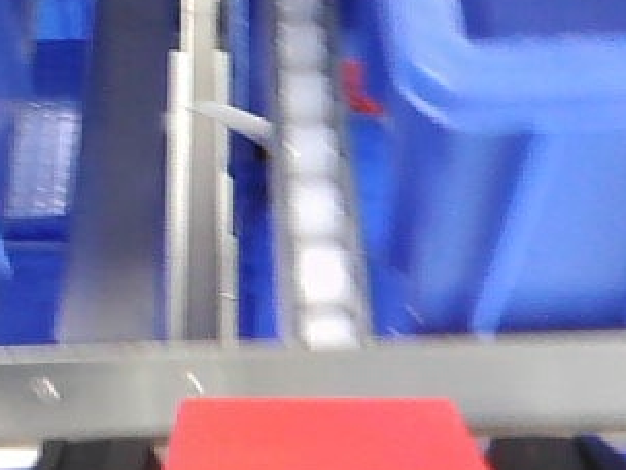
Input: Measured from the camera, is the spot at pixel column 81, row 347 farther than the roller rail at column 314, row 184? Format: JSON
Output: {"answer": false}
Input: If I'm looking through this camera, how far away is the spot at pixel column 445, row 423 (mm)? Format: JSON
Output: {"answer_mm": 113}
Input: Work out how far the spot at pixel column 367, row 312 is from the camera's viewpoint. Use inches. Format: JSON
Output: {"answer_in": 18}
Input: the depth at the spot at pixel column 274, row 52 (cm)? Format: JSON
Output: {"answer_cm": 52}
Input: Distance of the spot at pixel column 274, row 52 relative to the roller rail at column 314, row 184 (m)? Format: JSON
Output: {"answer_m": 0.09}
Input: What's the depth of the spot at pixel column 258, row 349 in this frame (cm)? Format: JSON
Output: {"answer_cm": 41}
